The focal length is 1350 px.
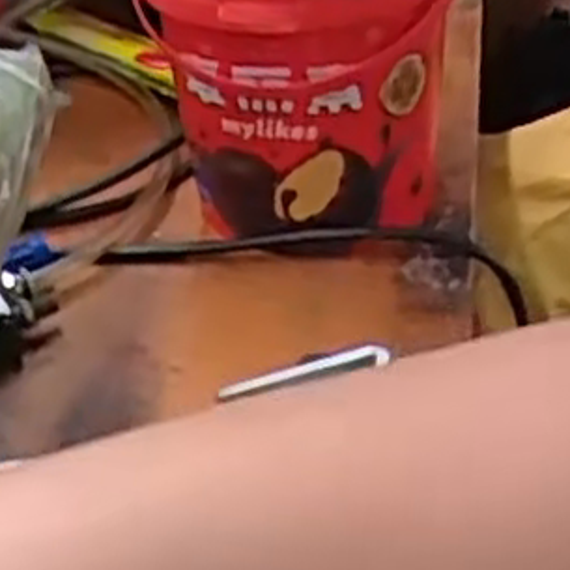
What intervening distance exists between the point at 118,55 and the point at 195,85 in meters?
0.194

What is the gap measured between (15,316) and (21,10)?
28.9 centimetres

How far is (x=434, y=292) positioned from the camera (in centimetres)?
55.0

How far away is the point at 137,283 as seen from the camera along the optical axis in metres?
0.573

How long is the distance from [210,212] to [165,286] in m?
0.053

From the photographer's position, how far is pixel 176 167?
636 mm

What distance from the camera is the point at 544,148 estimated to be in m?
0.768

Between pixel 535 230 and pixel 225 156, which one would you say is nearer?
pixel 225 156

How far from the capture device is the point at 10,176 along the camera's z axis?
1.280 ft

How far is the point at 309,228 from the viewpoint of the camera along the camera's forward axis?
1.859ft

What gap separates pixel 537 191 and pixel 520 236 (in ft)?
0.093

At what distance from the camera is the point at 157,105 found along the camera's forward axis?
2.247 feet

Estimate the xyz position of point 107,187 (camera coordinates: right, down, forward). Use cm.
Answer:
(-8.2, -4.5, 62.1)

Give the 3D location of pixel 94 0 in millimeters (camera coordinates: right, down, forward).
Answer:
(-109, -162, 762)

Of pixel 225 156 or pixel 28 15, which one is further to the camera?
pixel 28 15

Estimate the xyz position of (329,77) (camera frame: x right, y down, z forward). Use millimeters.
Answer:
(17, -80, 518)

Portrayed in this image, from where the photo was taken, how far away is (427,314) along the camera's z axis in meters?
0.537

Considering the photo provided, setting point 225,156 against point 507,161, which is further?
point 507,161

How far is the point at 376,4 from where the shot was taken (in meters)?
0.502

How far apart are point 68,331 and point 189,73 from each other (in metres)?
0.115

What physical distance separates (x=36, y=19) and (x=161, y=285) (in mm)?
267
